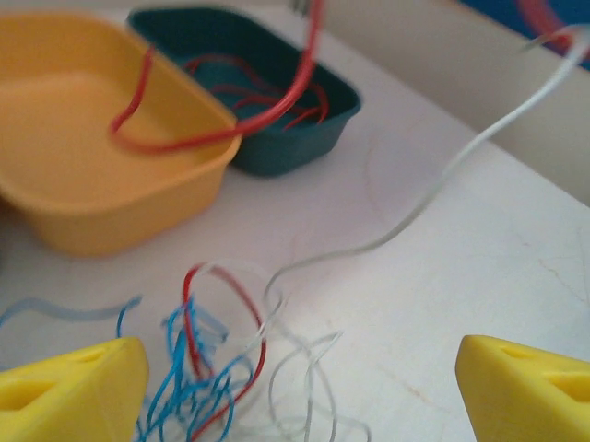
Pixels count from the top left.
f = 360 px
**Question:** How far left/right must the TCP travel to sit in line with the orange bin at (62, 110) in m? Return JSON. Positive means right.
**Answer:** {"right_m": -0.221}

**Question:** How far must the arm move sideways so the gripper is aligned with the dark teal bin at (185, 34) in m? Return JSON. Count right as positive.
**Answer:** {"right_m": -0.137}

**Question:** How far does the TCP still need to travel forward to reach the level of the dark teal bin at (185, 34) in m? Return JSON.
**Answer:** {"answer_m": 0.417}

